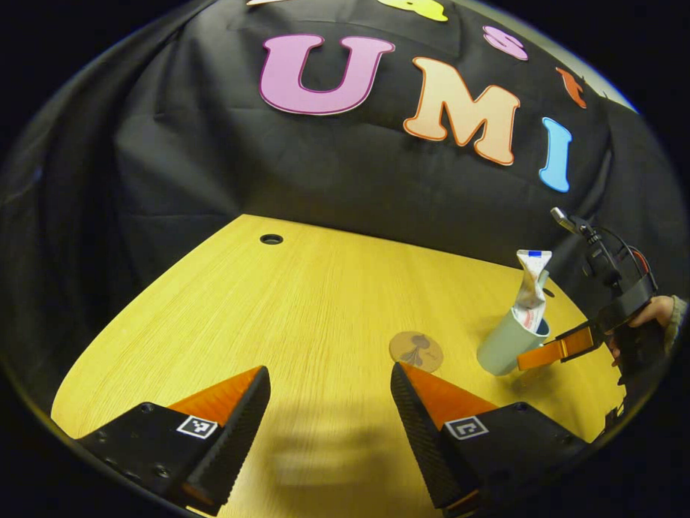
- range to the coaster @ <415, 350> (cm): 30
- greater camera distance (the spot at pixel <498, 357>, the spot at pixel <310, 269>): spot at pixel <310, 269>
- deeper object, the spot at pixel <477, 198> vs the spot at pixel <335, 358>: spot at pixel <477, 198>
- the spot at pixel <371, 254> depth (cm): 55
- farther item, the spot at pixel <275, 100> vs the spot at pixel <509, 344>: spot at pixel <275, 100>
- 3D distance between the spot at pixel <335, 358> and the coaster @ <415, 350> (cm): 12
